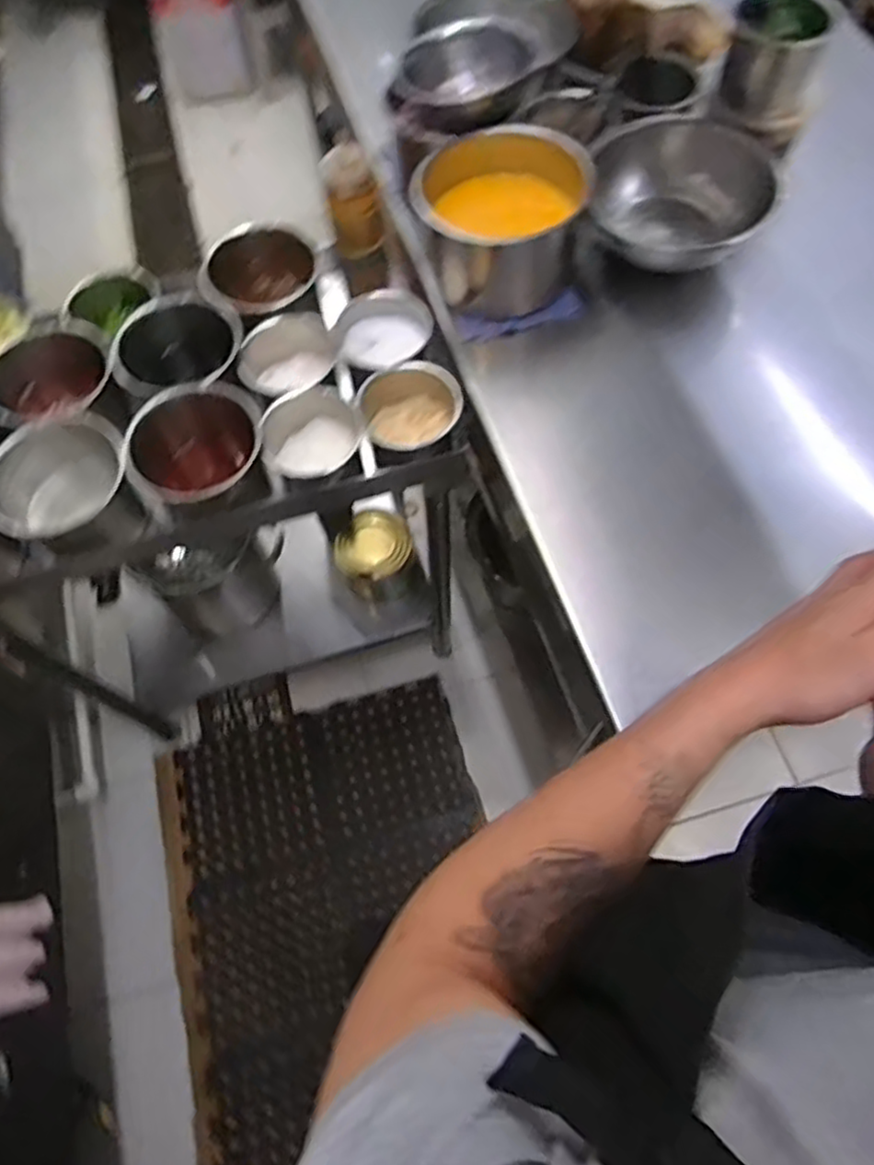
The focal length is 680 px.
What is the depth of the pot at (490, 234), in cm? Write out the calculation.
Edge pixels: (503, 125), (503, 322)
Actual size ≈ 23.6 cm
Size in pixels = 322 - 125 = 197 px
Depth = focal length · actual size / size in pixels = 680 · 23.6 / 197 = 81.5 cm
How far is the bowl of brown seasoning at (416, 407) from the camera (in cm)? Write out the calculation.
Edge pixels: (356, 405), (463, 405)
Actual size ≈ 13.3 cm
Size in pixels = 463 - 356 = 107 px
Depth = focal length · actual size / size in pixels = 680 · 13.3 / 107 = 84.5 cm
